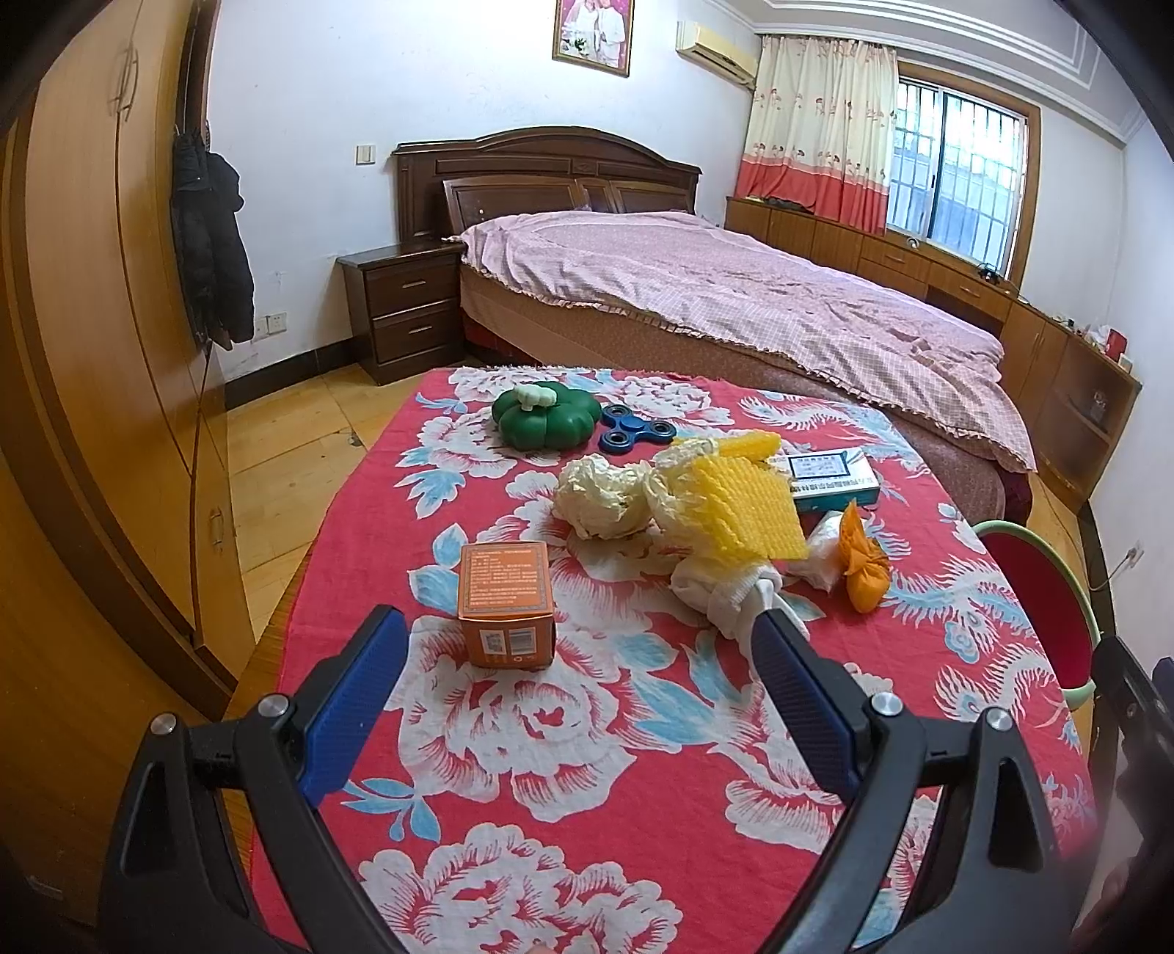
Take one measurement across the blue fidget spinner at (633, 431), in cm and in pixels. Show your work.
True span: about 6.2 cm
Endpoints: (604, 428), (674, 437)
Span in pixels = sqrt((674 - 604)^2 + (437 - 428)^2) = 71 px
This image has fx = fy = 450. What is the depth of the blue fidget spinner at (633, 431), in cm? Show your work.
Distance = focal length * true span / span in pixels = 450 * 6.2 / 71 = 39.3 cm
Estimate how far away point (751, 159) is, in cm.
266.6
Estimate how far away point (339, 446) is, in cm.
131.2
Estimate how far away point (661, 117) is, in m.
2.120
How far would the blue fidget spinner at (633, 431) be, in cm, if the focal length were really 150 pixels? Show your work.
Distance = focal length * true span / span in pixels = 150 * 6.2 / 71 = 13.1 cm
